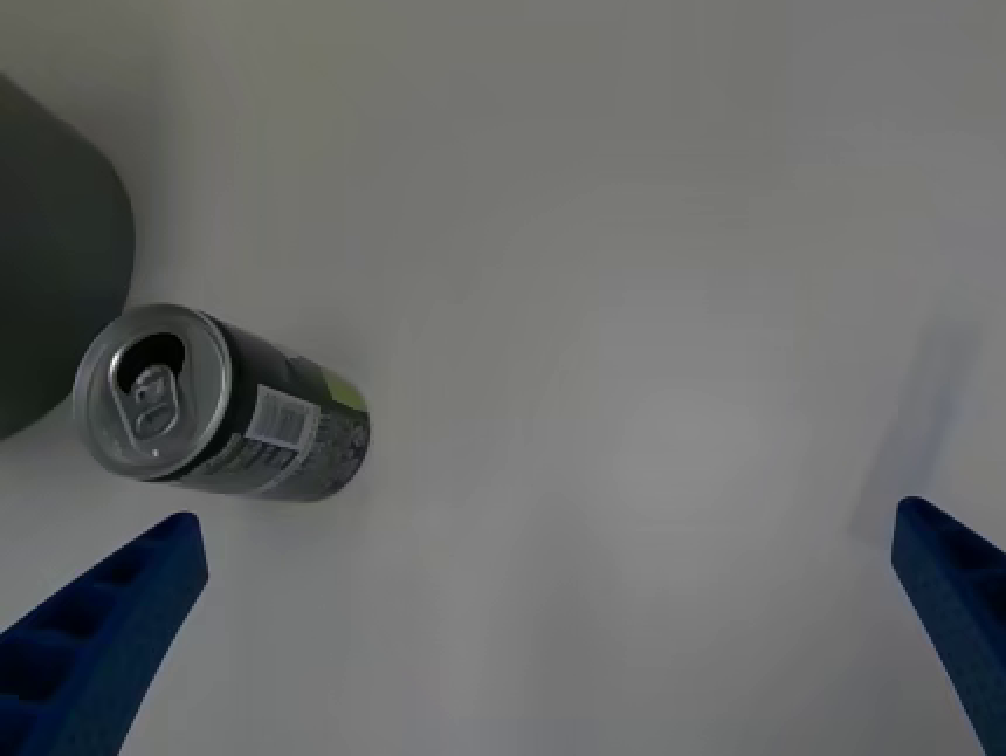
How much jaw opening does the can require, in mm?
About 50 millimeters.
